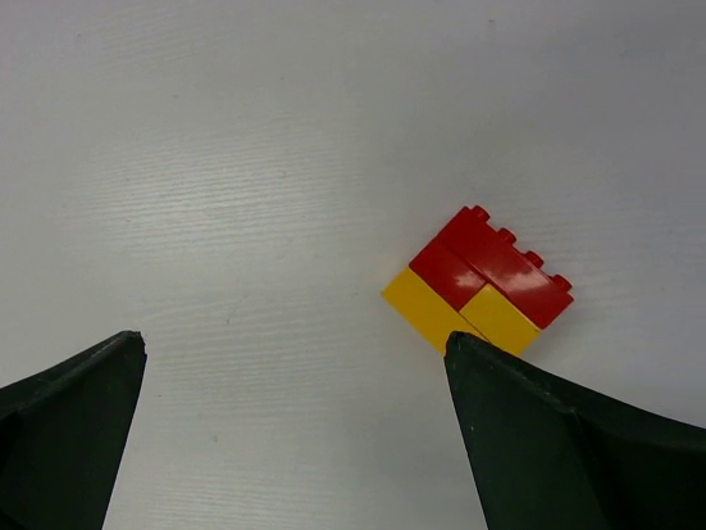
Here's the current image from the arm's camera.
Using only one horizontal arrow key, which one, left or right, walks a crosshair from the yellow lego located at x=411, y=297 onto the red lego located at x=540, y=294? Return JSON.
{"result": "right"}
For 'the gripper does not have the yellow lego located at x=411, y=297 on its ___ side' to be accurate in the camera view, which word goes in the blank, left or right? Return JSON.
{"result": "left"}
